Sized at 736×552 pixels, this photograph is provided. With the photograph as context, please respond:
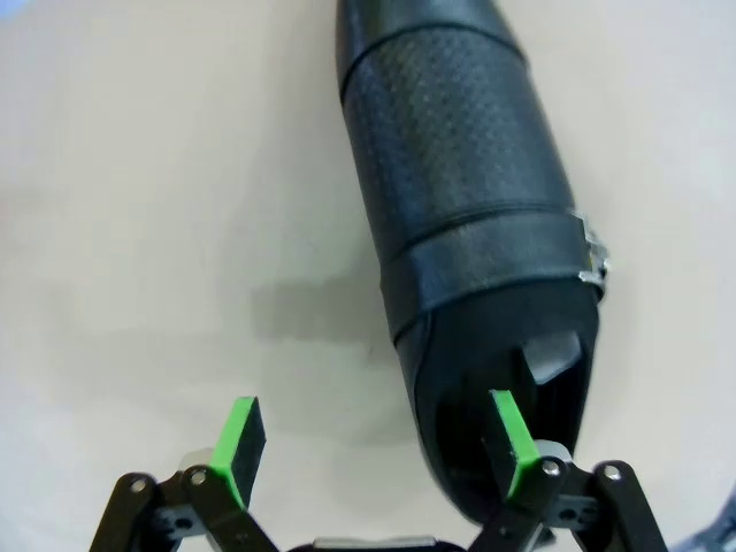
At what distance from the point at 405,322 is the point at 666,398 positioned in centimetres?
24.2

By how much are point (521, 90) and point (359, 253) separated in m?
0.106

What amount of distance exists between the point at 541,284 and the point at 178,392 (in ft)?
0.672

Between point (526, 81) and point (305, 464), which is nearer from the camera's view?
point (526, 81)

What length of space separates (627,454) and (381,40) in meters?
0.312

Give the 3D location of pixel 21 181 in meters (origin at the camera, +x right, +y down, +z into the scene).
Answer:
(-0.205, -0.060, 0.178)

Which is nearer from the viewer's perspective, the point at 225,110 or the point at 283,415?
the point at 225,110

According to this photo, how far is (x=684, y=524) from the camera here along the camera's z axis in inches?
11.97

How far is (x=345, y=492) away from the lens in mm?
250

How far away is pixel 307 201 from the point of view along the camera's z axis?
0.191m

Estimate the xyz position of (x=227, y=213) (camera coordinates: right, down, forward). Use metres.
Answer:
(-0.069, -0.034, 0.191)

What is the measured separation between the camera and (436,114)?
4.96 inches

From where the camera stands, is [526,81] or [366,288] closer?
[526,81]

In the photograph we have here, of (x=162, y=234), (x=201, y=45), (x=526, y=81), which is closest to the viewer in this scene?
(x=526, y=81)

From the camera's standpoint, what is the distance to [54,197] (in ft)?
0.601

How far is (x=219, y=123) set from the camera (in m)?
0.178

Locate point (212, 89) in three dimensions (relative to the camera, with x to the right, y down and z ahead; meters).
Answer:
(-0.074, -0.091, 0.172)

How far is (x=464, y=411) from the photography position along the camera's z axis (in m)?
0.131

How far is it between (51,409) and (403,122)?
29.6 centimetres

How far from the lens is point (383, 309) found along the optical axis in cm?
20.9

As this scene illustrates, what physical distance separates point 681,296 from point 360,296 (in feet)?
0.666

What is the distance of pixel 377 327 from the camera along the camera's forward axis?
21.2 cm

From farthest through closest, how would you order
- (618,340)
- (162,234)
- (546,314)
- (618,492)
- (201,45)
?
1. (618,340)
2. (162,234)
3. (201,45)
4. (546,314)
5. (618,492)
